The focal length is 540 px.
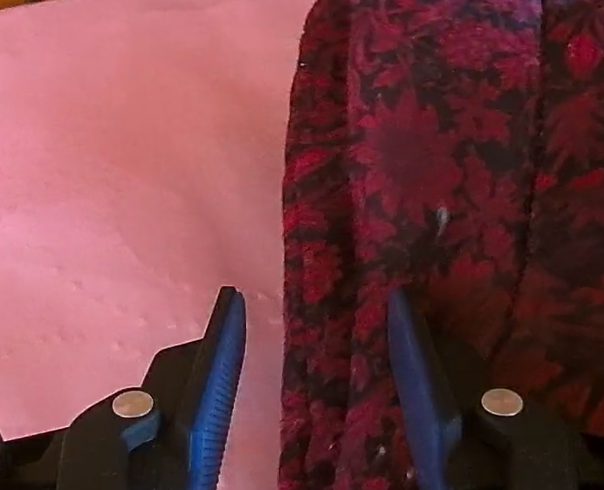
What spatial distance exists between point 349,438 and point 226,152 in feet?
0.60

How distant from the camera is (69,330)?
191mm

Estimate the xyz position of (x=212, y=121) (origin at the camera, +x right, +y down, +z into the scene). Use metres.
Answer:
(-0.048, -0.065, 0.278)

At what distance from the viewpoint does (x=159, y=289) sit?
20.7 cm

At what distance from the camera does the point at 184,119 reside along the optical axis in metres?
0.28

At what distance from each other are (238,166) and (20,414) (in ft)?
0.50

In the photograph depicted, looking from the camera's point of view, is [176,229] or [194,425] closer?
[194,425]

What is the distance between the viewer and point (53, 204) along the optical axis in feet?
0.76

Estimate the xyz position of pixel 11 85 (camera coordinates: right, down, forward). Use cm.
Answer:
(-19.0, -9.7, 30.0)

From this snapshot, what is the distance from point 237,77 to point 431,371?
0.26 m

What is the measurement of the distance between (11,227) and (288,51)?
206 millimetres

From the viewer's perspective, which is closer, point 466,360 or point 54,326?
point 466,360

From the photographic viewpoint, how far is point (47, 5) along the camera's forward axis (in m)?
0.37

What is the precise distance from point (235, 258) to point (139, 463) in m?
0.15

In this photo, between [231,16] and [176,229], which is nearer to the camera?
[176,229]

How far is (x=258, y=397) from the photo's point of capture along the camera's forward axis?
7.16 inches

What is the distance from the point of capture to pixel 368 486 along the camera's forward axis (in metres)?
0.10

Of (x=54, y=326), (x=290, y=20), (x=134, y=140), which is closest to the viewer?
(x=54, y=326)

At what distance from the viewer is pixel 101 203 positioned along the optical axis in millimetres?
233

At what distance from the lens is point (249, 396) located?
0.18 m

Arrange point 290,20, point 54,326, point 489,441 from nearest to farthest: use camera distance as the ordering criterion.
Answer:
point 489,441 → point 54,326 → point 290,20

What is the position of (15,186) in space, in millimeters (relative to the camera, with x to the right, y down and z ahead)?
(-143, -25, 240)

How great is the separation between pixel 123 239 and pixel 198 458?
0.527 ft
